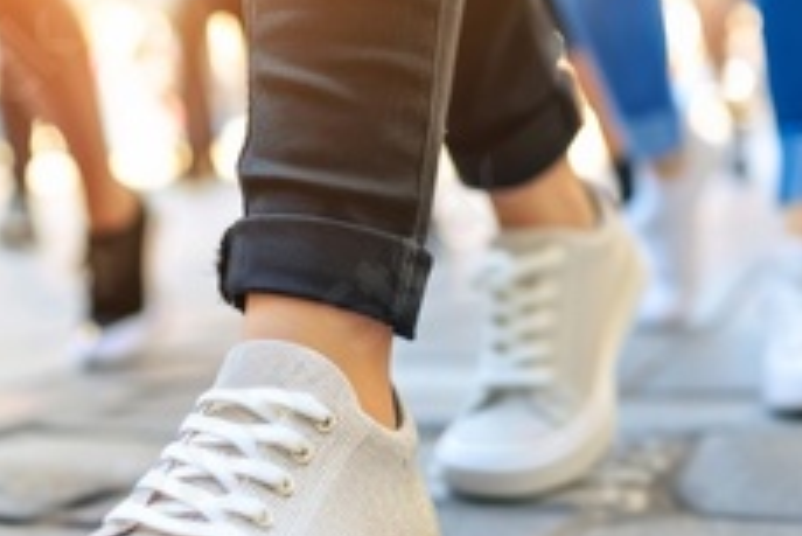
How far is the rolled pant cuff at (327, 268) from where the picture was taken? 4.3 feet.
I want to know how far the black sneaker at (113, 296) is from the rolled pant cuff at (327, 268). 5.0 feet.
